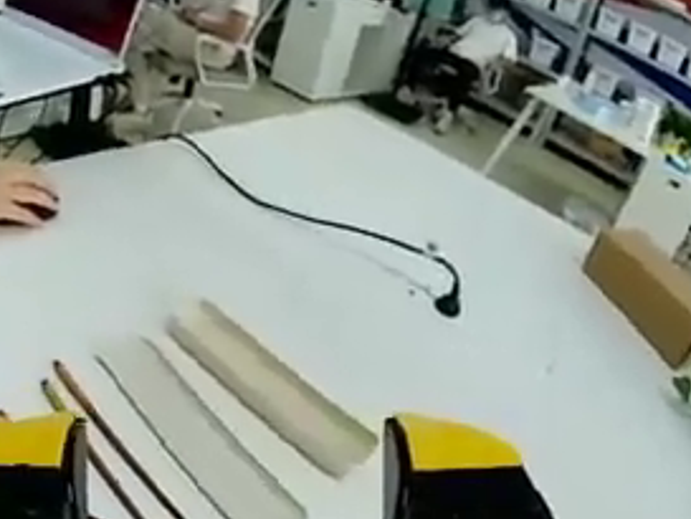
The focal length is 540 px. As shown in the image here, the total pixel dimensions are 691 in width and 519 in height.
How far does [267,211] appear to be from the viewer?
2.537 ft

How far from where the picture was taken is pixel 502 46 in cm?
442.7

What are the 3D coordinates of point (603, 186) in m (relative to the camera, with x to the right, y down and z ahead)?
(2.328, -0.556, 4.355)

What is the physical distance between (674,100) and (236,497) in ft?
18.282

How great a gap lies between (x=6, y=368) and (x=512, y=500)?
1.490 ft

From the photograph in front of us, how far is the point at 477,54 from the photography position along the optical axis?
4.355 meters

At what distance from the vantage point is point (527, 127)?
4984mm

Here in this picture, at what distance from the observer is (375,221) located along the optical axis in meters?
0.860

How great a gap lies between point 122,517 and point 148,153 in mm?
610

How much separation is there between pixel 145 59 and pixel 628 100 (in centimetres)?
454.4

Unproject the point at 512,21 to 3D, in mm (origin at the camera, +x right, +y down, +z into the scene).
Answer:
(1909, -2437, 5180)

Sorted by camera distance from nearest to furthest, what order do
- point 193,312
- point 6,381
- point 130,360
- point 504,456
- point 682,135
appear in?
1. point 504,456
2. point 6,381
3. point 130,360
4. point 193,312
5. point 682,135

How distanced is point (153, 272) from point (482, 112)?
4868mm

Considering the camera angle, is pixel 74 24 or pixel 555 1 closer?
pixel 74 24

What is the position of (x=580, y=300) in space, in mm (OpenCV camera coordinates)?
(415, 81, 876)

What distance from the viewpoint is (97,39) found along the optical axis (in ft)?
2.382

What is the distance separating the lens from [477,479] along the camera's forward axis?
0.085 meters

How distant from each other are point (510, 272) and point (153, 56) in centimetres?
209.6

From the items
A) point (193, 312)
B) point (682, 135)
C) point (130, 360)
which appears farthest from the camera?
point (682, 135)

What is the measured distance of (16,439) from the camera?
8.4 cm

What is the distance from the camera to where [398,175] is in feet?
3.467

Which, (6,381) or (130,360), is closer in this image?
(6,381)

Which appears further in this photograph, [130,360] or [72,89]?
[72,89]
